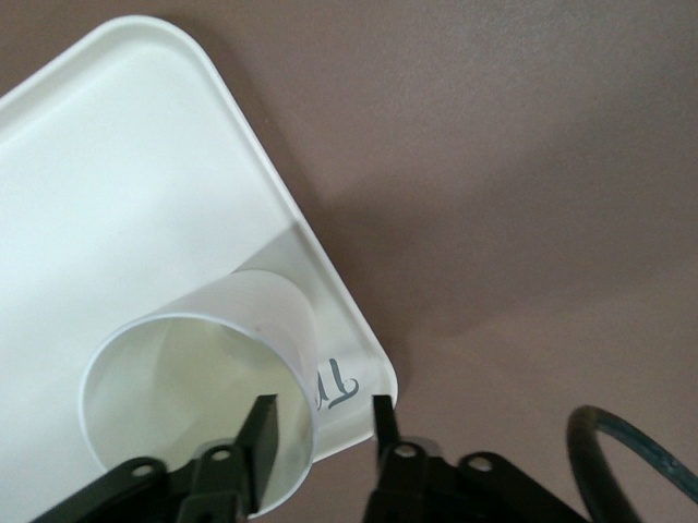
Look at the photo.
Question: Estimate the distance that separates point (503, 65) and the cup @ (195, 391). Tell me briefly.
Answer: 19.2 cm

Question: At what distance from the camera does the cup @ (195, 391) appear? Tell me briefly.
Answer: 18.4 cm, roughly.

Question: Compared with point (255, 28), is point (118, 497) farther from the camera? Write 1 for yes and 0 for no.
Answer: 0

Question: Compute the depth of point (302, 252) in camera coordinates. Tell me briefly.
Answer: Its depth is about 19.7 cm.

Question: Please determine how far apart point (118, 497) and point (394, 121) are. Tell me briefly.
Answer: I'd say 16.3 cm.

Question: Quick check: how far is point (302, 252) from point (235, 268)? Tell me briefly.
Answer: approx 3.4 cm

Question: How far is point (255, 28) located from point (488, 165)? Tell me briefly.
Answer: Approximately 11.6 cm.

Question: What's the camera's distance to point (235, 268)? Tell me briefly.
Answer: Estimated at 20.1 cm.

